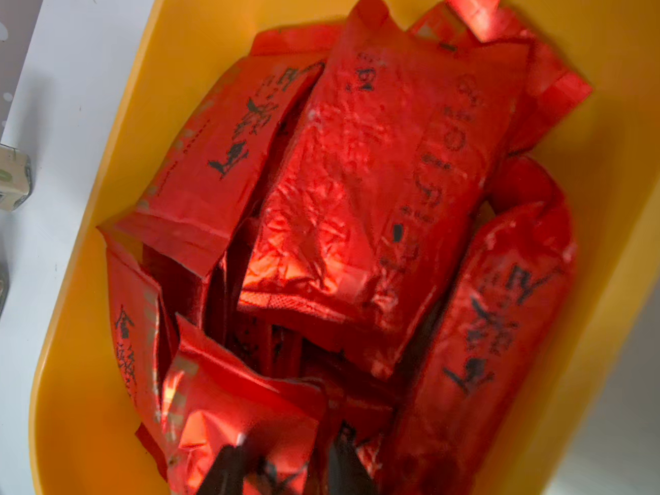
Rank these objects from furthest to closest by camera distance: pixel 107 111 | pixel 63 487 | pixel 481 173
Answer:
pixel 107 111
pixel 63 487
pixel 481 173

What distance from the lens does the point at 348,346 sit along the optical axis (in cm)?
11.1

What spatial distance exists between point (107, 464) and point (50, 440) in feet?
0.090

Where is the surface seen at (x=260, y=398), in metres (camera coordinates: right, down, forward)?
(-0.021, 0.041, 0.096)

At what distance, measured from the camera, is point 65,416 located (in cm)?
13.8

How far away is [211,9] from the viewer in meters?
0.142

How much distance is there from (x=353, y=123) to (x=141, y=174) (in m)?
0.098

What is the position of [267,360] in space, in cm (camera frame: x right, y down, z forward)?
(-2.2, 3.6, 11.3)

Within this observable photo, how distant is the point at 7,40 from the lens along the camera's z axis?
339 millimetres

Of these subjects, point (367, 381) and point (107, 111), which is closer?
point (367, 381)

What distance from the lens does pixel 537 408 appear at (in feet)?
0.236

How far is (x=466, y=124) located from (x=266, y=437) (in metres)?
0.098

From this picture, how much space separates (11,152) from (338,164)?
333 millimetres

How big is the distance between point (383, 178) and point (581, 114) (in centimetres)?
7.1

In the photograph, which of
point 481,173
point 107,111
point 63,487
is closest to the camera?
point 481,173

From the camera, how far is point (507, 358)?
7.7cm

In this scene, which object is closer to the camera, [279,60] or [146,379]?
[146,379]

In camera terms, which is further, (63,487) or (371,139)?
(63,487)

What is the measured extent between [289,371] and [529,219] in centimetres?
7.9

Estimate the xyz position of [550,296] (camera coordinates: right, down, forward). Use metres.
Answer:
(0.044, 0.010, 0.077)

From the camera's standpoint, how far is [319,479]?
0.092 meters

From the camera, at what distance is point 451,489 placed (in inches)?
3.05

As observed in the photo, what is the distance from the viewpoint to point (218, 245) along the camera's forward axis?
10.7cm
